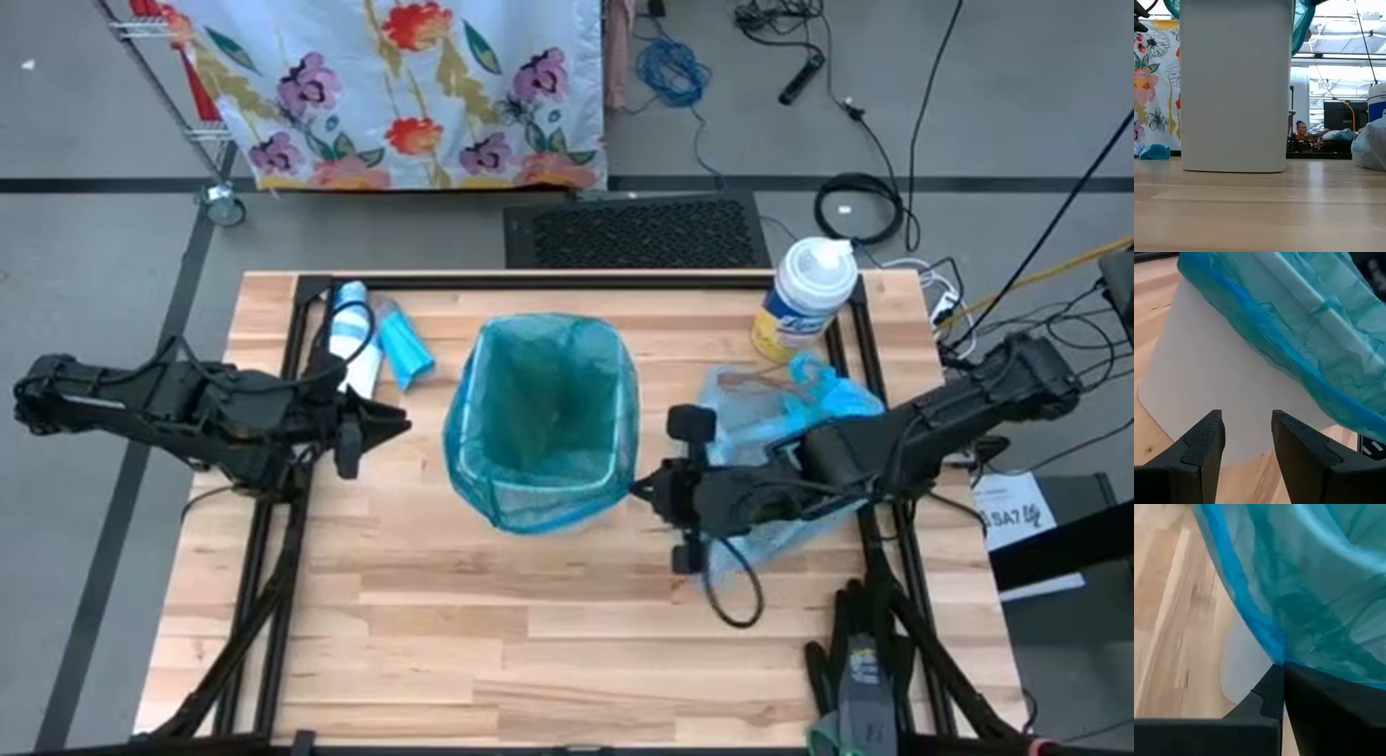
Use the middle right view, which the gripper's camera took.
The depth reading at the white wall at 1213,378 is 8.7 inches.
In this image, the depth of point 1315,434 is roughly 3.2 inches.
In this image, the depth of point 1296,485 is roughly 3.2 inches.
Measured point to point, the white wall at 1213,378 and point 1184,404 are 2.8 inches apart.
